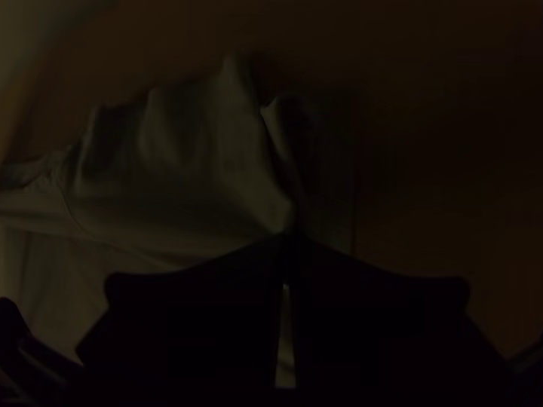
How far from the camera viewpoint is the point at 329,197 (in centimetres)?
14.0

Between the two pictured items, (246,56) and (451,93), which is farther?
(246,56)

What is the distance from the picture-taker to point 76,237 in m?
0.176

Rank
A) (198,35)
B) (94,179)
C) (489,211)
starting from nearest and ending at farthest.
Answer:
1. (489,211)
2. (94,179)
3. (198,35)

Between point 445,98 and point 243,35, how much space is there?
17.1cm

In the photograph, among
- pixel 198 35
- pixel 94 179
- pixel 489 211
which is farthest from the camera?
pixel 198 35

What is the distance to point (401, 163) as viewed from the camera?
0.151 m

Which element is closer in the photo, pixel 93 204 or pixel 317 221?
pixel 317 221

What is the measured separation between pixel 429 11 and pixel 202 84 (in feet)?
0.680

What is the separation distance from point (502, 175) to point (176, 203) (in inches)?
8.89

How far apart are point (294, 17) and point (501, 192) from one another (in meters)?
0.217

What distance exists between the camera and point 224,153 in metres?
0.145

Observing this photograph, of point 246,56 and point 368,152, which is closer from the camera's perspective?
point 368,152

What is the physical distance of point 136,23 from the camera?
8.69 inches

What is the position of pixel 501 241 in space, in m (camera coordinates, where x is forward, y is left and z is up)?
(0.129, -0.162, -0.034)

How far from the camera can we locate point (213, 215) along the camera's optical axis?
14.7cm

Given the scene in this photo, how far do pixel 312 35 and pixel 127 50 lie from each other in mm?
202

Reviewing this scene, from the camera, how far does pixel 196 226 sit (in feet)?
0.483

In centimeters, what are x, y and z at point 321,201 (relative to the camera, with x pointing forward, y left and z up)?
(13.7, -2.7, 0.1)

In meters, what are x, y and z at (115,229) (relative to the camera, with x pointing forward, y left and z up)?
(0.157, 0.109, -0.021)

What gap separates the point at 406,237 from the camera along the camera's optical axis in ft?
0.481

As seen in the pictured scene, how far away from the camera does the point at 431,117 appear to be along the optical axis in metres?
0.147

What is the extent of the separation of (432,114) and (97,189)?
0.810 feet
